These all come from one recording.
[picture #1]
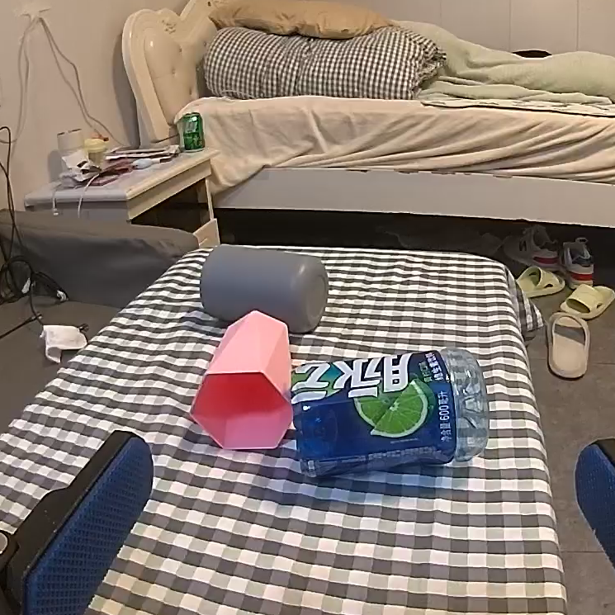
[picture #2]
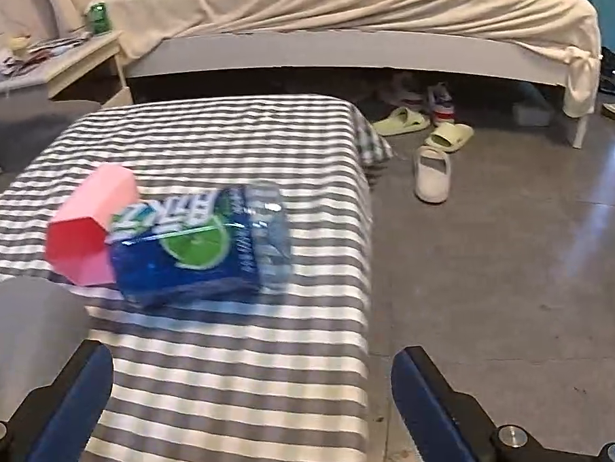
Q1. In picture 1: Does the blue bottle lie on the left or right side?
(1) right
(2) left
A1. 1

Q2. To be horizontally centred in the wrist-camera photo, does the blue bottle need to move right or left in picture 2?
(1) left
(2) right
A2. 2

